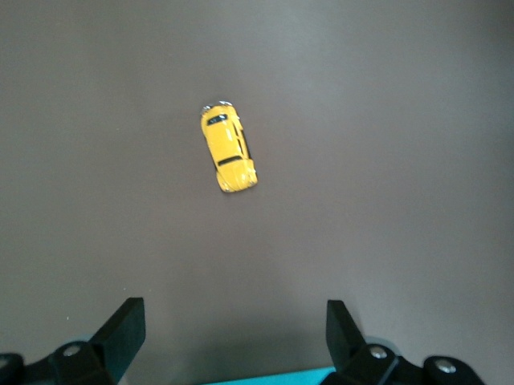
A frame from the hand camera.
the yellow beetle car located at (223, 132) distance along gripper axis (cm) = 20.7
